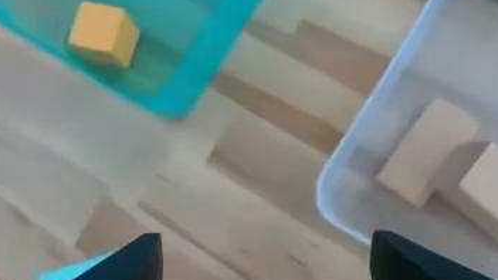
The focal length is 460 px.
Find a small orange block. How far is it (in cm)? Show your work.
Pixel: (104, 34)
Edges: (74, 24), (135, 44)
Span in pixels = √((135 - 74)² + (44 - 24)²) = 64 px
Real span ≈ 4.0 cm
Distance = focal length × real span / span in pixels = 460 × 4.0 / 64 = 28.8 cm
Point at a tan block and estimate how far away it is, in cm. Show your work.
Pixel: (444, 128)
Edges: (396, 193), (459, 109)
Span in pixels = √((459 - 396)² + (193 - 109)²) = 105 px
Real span ≈ 6.1 cm
Distance = focal length × real span / span in pixels = 460 × 6.1 / 105 = 26.7 cm
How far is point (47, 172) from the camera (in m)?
0.313
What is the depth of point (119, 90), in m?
0.316
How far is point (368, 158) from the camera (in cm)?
28.7
